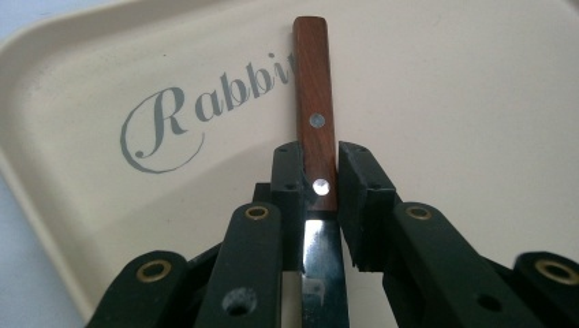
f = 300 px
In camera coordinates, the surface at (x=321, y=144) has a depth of 0.10 m.
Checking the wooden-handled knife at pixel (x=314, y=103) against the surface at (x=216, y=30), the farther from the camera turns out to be the surface at (x=216, y=30).
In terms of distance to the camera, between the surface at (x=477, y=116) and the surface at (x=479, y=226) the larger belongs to the surface at (x=477, y=116).
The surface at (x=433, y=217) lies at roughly 0.07 m from the camera.
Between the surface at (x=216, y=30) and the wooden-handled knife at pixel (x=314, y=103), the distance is 0.06 m.
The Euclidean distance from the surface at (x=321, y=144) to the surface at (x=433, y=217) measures 0.04 m.
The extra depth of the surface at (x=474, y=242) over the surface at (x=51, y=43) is 0.03 m.
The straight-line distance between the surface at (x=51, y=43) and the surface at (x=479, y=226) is 0.19 m.
